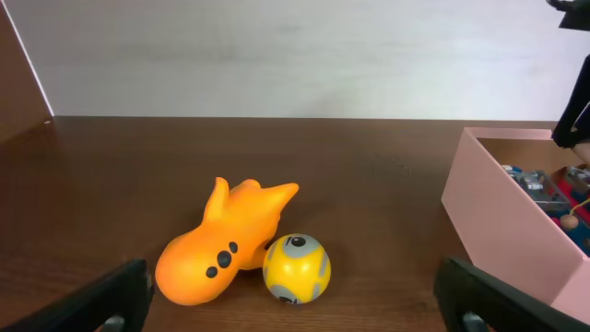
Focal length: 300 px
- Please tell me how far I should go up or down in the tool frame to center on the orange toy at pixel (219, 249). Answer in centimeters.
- You'd move 10cm down.
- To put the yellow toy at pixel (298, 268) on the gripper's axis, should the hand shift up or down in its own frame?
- You'd move down.
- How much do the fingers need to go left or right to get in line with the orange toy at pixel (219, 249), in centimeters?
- About 6cm to the left.
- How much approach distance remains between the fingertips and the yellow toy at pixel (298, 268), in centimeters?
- It's 11cm.
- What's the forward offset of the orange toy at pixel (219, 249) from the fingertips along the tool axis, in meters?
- 0.12m forward.
